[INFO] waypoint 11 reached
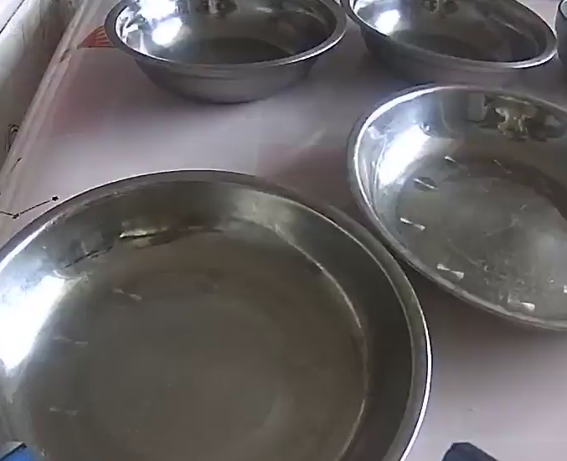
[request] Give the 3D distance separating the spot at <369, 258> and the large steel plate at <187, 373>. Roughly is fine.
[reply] 4 in
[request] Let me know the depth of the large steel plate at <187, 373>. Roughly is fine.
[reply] 11 in
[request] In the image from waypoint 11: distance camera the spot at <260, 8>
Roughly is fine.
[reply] 18 in
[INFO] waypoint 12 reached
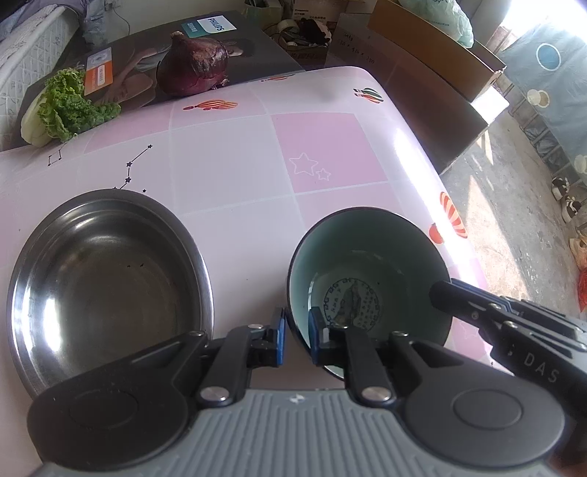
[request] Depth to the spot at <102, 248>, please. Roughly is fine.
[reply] 7 in
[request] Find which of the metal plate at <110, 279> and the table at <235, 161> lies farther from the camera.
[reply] The table
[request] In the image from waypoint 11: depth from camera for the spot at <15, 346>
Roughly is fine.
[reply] 10 in
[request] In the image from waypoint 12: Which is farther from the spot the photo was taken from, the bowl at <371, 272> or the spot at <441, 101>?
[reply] The spot at <441, 101>
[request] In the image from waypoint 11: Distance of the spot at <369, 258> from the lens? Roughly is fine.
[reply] 11 in
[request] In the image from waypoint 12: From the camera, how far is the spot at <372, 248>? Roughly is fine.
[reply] 7 in
